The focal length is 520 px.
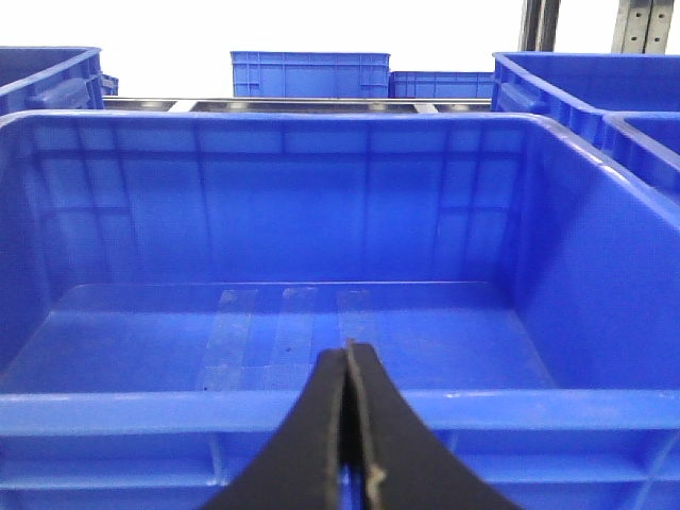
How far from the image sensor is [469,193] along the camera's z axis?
1.364ft

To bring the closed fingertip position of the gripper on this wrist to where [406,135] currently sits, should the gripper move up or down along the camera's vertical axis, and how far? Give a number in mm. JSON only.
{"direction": "up", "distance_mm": 113}

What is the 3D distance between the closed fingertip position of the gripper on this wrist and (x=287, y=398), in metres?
0.04

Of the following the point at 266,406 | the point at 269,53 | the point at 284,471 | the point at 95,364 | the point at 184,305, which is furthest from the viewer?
the point at 269,53

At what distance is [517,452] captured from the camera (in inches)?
6.69

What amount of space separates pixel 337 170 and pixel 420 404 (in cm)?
27.3

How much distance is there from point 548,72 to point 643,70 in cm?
11.6

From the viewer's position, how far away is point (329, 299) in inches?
16.86

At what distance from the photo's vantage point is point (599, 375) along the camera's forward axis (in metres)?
0.30

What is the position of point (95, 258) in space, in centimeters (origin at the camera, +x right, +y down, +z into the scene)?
(-20.6, 1.2, 43.2)

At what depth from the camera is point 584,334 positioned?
12.47 inches

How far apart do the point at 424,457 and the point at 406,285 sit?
37.7 centimetres

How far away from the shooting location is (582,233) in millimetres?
320

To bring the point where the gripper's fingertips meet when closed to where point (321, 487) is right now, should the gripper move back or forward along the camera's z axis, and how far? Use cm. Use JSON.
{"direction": "back", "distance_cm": 5.1}

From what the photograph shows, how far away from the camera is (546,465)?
0.563 feet

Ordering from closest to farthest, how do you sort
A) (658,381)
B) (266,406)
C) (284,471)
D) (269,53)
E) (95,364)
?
(284,471)
(266,406)
(658,381)
(95,364)
(269,53)

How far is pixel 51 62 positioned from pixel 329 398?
685 millimetres

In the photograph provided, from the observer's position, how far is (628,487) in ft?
0.59

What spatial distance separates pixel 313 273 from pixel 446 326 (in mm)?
118

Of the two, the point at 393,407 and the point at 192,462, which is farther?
the point at 192,462

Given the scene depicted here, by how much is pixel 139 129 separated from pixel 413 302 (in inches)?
9.83

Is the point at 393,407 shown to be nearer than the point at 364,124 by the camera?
Yes

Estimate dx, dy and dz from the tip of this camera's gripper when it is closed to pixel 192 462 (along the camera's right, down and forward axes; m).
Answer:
(-0.048, 0.037, 0.048)

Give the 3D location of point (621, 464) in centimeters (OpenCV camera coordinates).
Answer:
(9.0, 7.2, 17.2)

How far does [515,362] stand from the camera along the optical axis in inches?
14.53

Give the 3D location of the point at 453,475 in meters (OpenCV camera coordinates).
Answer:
(0.014, 0.030, 0.068)
